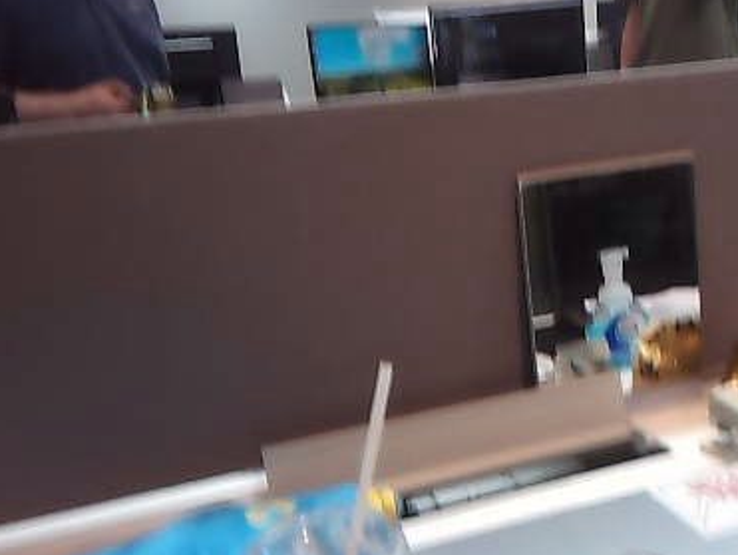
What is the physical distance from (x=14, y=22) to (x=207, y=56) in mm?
2294

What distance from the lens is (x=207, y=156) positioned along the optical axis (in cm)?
79.2

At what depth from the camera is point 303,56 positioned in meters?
4.617

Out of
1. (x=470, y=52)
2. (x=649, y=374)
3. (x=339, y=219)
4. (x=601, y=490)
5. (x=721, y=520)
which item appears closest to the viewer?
(x=721, y=520)

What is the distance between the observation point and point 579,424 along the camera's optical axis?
0.891 meters

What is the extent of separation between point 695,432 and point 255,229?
18.44 inches

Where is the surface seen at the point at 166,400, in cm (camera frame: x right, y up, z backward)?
(-17.9, -11.1, -83.0)

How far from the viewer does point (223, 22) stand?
4523mm

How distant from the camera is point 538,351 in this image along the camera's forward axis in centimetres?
90.4

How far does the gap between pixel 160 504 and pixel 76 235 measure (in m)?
0.249

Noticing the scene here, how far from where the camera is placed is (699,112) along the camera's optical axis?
897 mm

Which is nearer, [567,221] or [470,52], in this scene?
[567,221]

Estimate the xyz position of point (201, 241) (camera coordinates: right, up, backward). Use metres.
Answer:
(-0.142, 0.030, -0.806)

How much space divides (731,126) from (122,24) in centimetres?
162.9

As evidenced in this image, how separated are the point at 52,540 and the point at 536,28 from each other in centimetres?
380.0

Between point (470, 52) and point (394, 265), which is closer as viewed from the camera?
point (394, 265)

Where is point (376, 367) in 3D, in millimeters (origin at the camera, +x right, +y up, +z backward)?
(7, -86, -869)

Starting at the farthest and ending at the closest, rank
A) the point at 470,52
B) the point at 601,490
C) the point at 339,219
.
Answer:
1. the point at 470,52
2. the point at 339,219
3. the point at 601,490

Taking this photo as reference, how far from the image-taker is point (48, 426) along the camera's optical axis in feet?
2.663

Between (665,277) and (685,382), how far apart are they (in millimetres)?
135

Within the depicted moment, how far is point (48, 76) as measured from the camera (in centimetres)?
210.7

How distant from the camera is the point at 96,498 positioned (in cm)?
83.5
